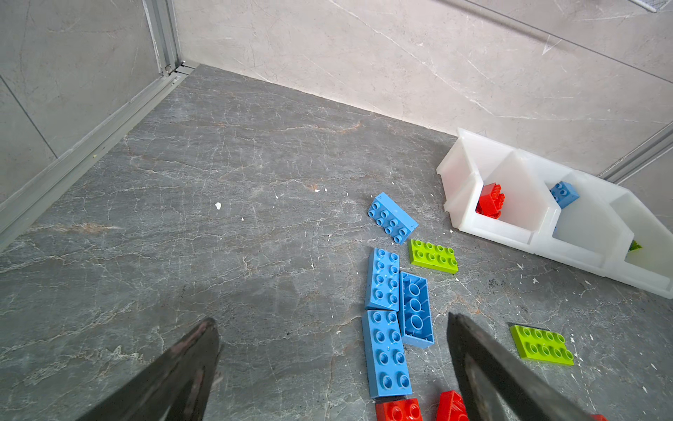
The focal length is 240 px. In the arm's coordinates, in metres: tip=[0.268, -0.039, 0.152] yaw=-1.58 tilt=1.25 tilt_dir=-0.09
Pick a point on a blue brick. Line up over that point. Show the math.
Blue brick: pixel (384, 348)
Spot straight below the gripper: (292, 393)
Gap right in the image ≈ 0.080 m
Gap up in the image ≈ 0.031 m
Image right, in the arm's axes = (cos(yaw), sin(yaw)) = (cos(-1.58), sin(-1.58)) = (-0.009, -1.000)
Image up, in the arm's axes = (-sin(yaw), cos(yaw)) = (1.000, -0.009)
Move = gap right · image right + gap up · image up = 0.080 · (-0.009, -1.000) + 0.031 · (1.000, -0.009) = (0.030, -0.080) m
New position = tip + move = (0.268, -0.039) + (0.030, -0.080) = (0.298, -0.119) m
Length of the move = √(0.030² + (-0.080)²) = 0.085 m
Lined up before moving (within 0.02 m)? 0.085 ≥ 0.02, so no
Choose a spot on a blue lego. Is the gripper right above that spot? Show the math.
Blue lego: pixel (389, 215)
Spot straight below the gripper: (292, 393)
Gap right in the image ≈ 0.104 m
Gap up in the image ≈ 0.177 m
Image right, in the arm's axes = (cos(yaw), sin(yaw)) = (cos(-1.58), sin(-1.58)) = (-0.009, -1.000)
Image up, in the arm's axes = (-sin(yaw), cos(yaw)) = (1.000, -0.009)
Move = gap right · image right + gap up · image up = 0.104 · (-0.009, -1.000) + 0.177 · (1.000, -0.009) = (0.176, -0.106) m
New position = tip + move = (0.268, -0.039) + (0.176, -0.106) = (0.444, -0.145) m
Length of the move = √(0.176² + (-0.106)²) = 0.205 m
Lined up (within 0.02 m)? 0.205 ≥ 0.02, so no
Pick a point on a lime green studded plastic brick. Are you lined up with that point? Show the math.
Lime green studded plastic brick: pixel (541, 345)
Spot straight below the gripper: (292, 393)
Gap right in the image ≈ 0.279 m
Gap up in the image ≈ 0.046 m
Image right, in the arm's axes = (cos(yaw), sin(yaw)) = (cos(-1.58), sin(-1.58)) = (-0.009, -1.000)
Image up, in the arm's axes = (-sin(yaw), cos(yaw)) = (1.000, -0.009)
Move = gap right · image right + gap up · image up = 0.279 · (-0.009, -1.000) + 0.046 · (1.000, -0.009) = (0.043, -0.279) m
New position = tip + move = (0.268, -0.039) + (0.043, -0.279) = (0.311, -0.318) m
Length of the move = √(0.043² + (-0.279)²) = 0.282 m
Lined up (within 0.02 m)? 0.282 ≥ 0.02, so no
